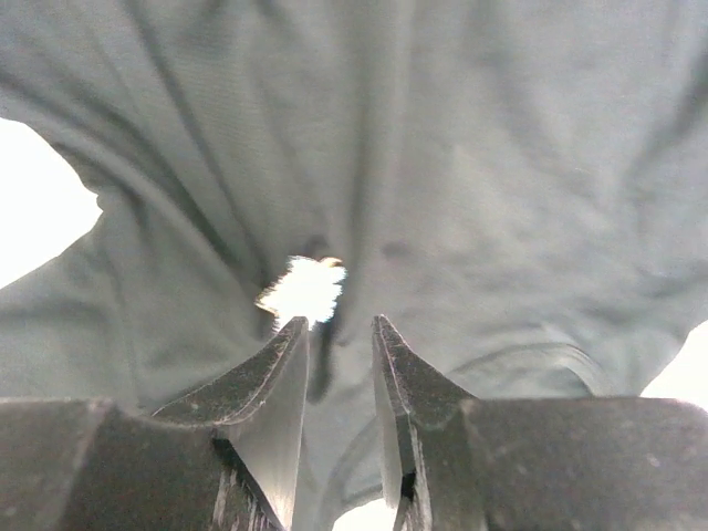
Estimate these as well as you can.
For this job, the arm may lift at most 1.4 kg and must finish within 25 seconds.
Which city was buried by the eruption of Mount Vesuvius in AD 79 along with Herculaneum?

Pompeii

Work out how far the spot at (301, 290) is from the camera's viewpoint. Answer in a sentence.

In this image, the depth of the spot at (301, 290) is roughly 18.9 centimeters.

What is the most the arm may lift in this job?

1.4 kg

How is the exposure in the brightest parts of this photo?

Overexposed, washed out to white

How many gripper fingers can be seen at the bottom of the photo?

There are two gripper fingers.

Estimate the distance from the camera to pixel (592, 218). Answer in a sentence.

The scene depth at pixel (592, 218) is 22.8 centimeters.

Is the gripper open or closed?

Open

